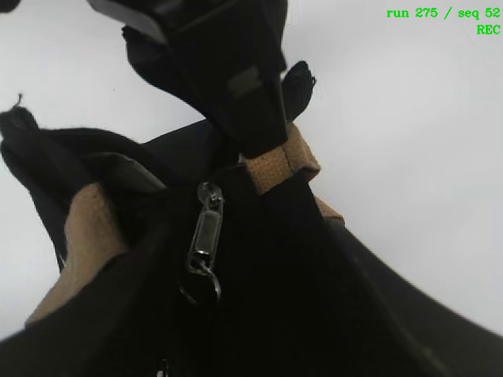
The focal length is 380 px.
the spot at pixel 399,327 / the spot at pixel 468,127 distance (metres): 0.36
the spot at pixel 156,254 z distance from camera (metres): 0.10
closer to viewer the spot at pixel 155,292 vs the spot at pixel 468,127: spot at pixel 155,292
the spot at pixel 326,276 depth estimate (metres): 0.11
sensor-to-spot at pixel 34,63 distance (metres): 0.31
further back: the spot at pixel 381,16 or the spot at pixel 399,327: spot at pixel 381,16
